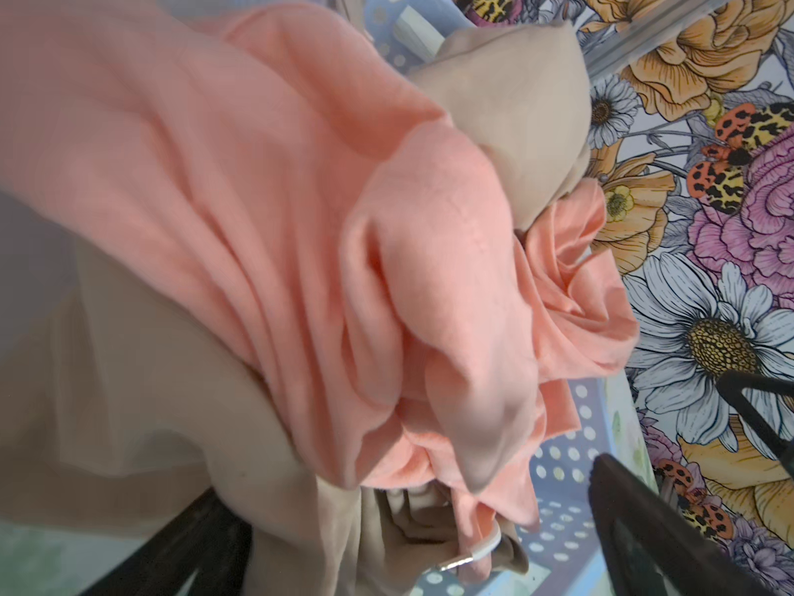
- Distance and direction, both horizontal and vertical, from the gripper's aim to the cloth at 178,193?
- 2.1 in to the left and 2.8 in up
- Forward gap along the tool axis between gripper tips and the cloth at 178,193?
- approximately 0.5 in
